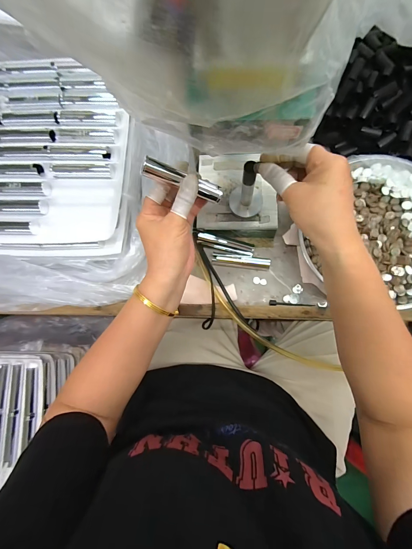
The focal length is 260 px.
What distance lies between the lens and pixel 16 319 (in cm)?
70.3

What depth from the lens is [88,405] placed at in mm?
301

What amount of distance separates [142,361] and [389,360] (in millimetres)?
269

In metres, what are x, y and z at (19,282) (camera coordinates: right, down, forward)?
(-0.276, 0.012, 0.391)

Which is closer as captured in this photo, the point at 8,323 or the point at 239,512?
the point at 239,512

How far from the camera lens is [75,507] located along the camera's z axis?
19.8 centimetres

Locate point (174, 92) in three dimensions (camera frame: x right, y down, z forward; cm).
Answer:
(-2.4, -13.8, 20.1)

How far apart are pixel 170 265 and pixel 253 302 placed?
18.9 centimetres

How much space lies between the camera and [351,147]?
435 millimetres

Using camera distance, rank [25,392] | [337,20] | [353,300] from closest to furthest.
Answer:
[337,20] < [353,300] < [25,392]

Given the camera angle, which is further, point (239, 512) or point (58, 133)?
point (58, 133)

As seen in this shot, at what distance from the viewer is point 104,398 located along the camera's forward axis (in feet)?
1.011

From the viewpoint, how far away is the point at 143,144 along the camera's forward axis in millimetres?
390

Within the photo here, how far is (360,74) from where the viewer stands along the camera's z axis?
39.9 centimetres

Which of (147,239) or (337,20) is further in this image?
(147,239)

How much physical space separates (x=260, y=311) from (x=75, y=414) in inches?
10.59

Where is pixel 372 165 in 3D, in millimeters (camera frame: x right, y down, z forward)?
(258, -169, 410)

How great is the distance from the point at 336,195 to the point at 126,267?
0.279m

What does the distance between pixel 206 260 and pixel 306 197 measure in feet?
0.644

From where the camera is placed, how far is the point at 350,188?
0.809 feet

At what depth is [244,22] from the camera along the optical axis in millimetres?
147

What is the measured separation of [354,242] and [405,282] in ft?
0.649

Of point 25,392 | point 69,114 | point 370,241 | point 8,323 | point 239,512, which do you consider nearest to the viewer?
point 239,512
